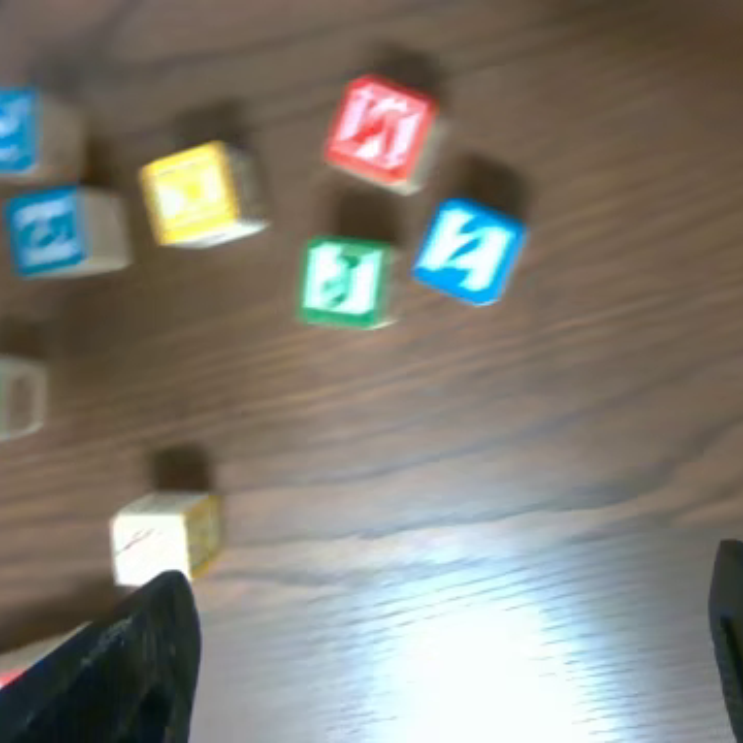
Query: In the left-right direction, how far is the yellow-faced cube at (199, 184) from the fingers?
a) left by 88 mm
b) right by 88 mm
Result: a
Query: How far is the yellow-faced cube at (199, 184) from the tool's pointing line, up or down, in the wrist camera image?
a) down by 30 mm
b) up by 30 mm
Result: b
Query: How far is it, along the gripper's heading, from the fingertips to the yellow-faced cube at (199, 184)?
a) 111 mm
b) 181 mm
c) 42 mm
d) 68 mm
Result: b
